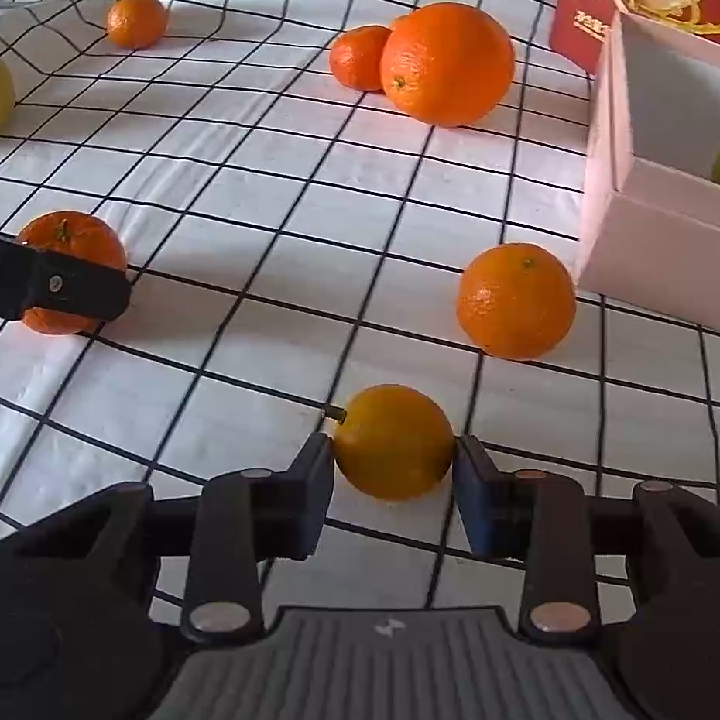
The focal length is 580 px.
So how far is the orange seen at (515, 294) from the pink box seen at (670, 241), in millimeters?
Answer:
approximately 74 mm
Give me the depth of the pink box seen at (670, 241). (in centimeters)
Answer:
approximately 20.9 cm
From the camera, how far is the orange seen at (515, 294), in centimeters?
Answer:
approximately 19.2 cm
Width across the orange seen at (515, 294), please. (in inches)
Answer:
approximately 1.7 in
